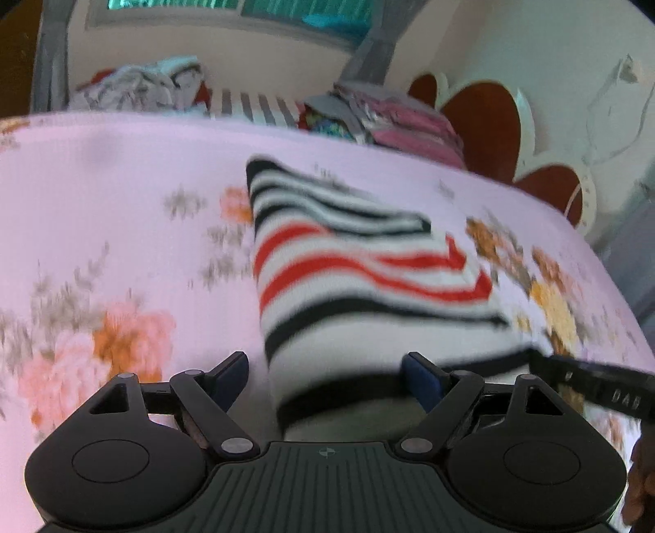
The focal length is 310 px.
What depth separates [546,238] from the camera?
520 mm

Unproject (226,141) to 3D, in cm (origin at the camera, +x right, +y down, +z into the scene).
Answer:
(-12.4, -18.0, 34.1)

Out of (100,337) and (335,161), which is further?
(335,161)

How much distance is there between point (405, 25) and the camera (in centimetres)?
125.8

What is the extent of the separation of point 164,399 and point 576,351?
457mm

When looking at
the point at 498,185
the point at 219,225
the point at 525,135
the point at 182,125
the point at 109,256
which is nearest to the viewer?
the point at 109,256

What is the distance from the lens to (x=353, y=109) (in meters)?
0.99

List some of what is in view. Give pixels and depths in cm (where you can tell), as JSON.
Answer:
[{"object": "pink floral bedsheet", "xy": [102, 205], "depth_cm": 20.8}, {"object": "folded knit garment", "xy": [348, 267]}]

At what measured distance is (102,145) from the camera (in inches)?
10.29

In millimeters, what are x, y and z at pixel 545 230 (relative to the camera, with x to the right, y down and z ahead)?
(479, -122, 547)

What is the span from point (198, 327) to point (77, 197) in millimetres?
175

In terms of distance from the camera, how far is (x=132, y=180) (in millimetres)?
240

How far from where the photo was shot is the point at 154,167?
26.4cm

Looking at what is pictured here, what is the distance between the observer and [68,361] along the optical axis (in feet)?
0.45

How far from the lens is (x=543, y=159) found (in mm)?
919

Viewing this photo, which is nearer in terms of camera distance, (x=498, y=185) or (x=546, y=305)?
(x=546, y=305)

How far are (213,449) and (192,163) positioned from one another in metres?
0.30

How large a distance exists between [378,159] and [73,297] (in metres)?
0.44
